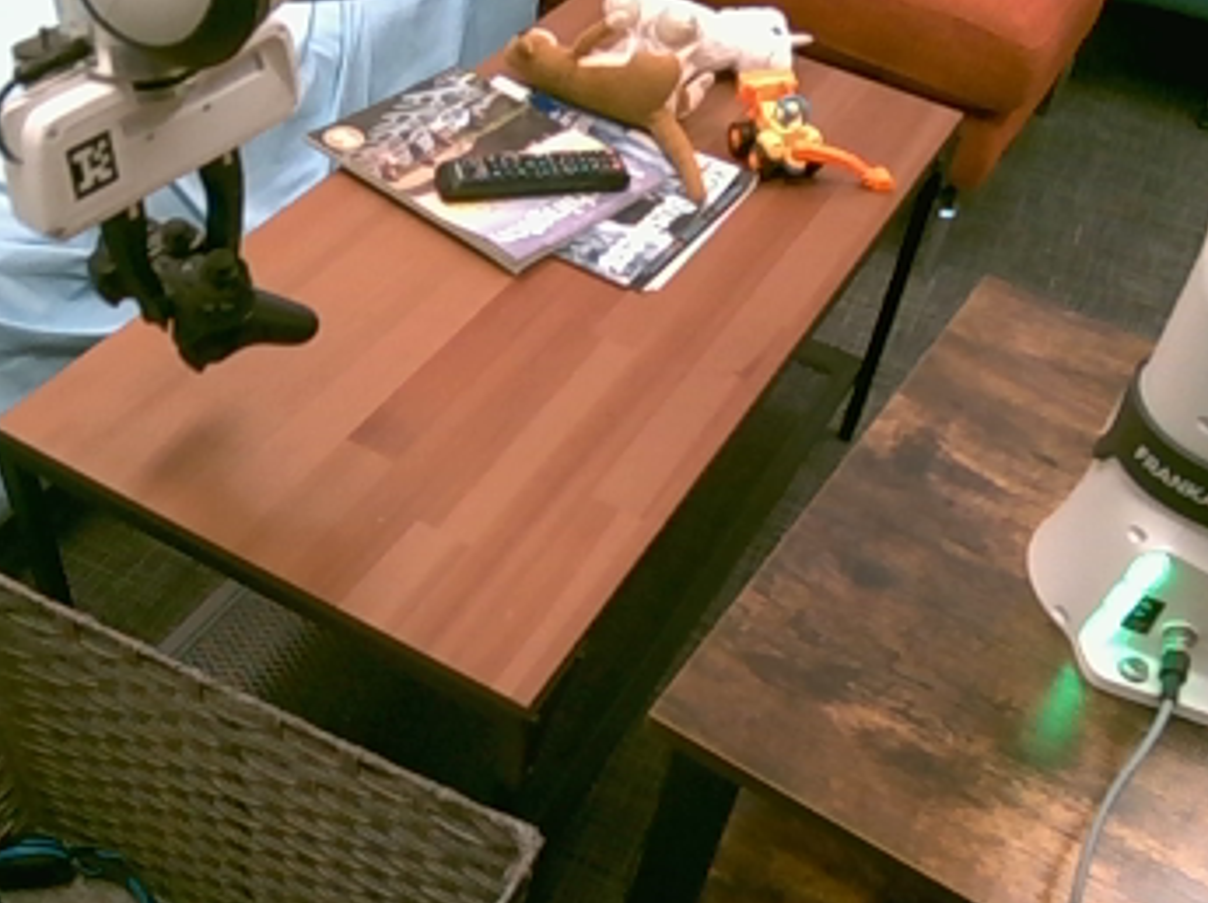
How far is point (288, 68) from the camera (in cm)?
85.8
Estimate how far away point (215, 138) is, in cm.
83.8
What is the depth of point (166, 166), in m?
0.817
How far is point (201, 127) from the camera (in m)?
0.826
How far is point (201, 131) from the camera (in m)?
0.827
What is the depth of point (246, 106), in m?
0.847
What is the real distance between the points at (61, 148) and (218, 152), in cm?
11.7
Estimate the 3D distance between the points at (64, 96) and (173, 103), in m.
0.072
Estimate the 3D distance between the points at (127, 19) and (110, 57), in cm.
13.3
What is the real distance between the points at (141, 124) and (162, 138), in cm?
1.6
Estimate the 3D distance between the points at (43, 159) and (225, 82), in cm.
13.4
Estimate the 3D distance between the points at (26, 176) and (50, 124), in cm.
3.6
